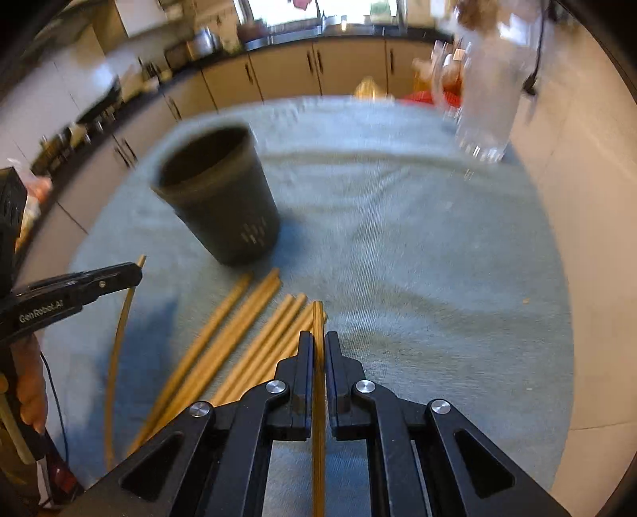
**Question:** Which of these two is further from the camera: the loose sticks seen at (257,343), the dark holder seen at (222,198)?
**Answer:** loose sticks

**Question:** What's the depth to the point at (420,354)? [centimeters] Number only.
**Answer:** 14.9

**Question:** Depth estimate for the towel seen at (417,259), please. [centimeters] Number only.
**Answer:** 18.4

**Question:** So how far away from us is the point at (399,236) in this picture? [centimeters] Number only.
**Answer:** 19.6

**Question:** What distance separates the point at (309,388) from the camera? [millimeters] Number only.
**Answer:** 80

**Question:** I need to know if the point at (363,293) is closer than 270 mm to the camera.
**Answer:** yes

